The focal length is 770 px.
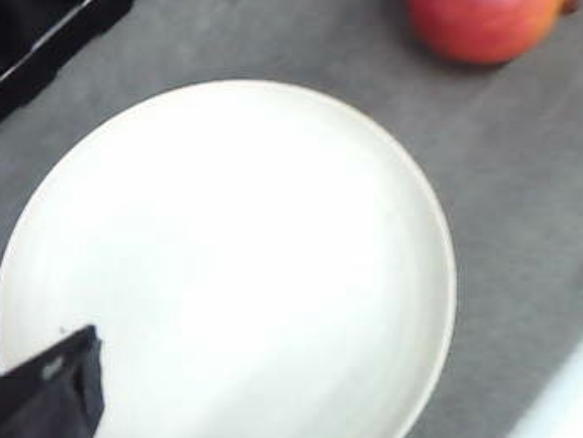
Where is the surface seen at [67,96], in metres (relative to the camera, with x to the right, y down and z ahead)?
(-0.118, -0.066, 0.422)

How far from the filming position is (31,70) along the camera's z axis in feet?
1.352

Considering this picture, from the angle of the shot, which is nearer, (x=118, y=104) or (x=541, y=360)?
(x=541, y=360)

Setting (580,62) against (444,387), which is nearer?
(444,387)

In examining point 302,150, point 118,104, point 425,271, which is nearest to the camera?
point 425,271

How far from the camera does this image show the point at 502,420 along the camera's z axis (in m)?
0.349

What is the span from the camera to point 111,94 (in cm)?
42.1

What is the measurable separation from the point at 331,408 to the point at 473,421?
0.210 feet

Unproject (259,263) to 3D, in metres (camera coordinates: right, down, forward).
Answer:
(-0.015, 0.021, 0.376)

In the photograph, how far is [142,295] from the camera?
37.5cm

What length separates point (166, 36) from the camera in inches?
16.92

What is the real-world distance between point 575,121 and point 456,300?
0.116m

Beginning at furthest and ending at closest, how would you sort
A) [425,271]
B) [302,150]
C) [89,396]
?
[302,150] > [425,271] > [89,396]

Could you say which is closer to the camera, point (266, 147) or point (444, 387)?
point (444, 387)

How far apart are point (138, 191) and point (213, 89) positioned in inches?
2.45

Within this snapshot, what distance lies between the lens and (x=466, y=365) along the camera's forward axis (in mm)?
358

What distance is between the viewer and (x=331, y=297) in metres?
0.366

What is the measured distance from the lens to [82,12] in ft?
1.364

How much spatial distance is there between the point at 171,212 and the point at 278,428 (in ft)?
0.378

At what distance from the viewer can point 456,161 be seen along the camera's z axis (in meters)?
0.390

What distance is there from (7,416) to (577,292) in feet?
1.031

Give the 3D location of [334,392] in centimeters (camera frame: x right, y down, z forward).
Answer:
(2.0, 7.7, 35.2)

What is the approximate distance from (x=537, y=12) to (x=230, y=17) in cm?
16.9
